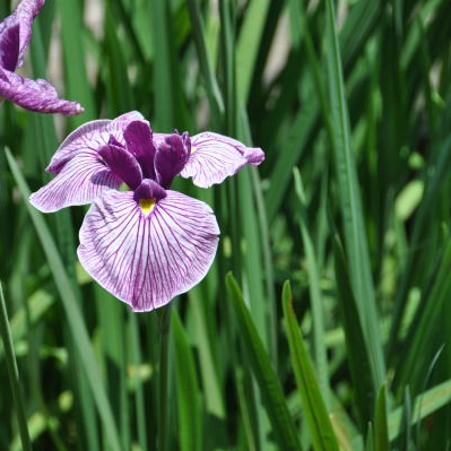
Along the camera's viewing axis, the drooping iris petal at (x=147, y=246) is 74.1 cm out.
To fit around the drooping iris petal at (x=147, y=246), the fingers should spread 7.9 cm.
